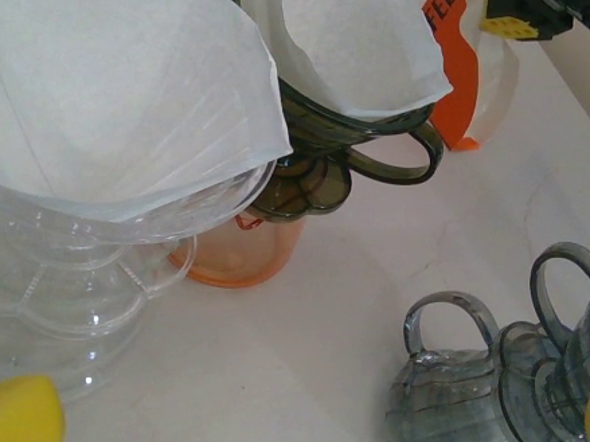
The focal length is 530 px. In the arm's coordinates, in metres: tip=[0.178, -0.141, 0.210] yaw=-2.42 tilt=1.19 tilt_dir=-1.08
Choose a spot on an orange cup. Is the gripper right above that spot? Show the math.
Orange cup: at (239, 254)
Going straight down, the gripper lands: below the picture
Gap right in the picture ≈ 0.046 m
Gap up in the picture ≈ 0.155 m
Picture right, in the arm's axes = (cos(yaw), sin(yaw)) = (cos(-2.42), sin(-2.42)) = (-0.751, -0.661)
Picture up, in the arm's axes = (-sin(yaw), cos(yaw)) = (0.661, -0.751)
Move = gap right · picture right + gap up · picture up = 0.046 · (-0.751, -0.661) + 0.155 · (0.661, -0.751) = (0.068, -0.147) m
New position = tip + move = (0.178, -0.141) + (0.068, -0.147) = (0.246, -0.288) m
Length of the move = √(0.068² + (-0.147)²) = 0.162 m
Lined up (within 0.02 m)? 0.162 ≥ 0.02, so no
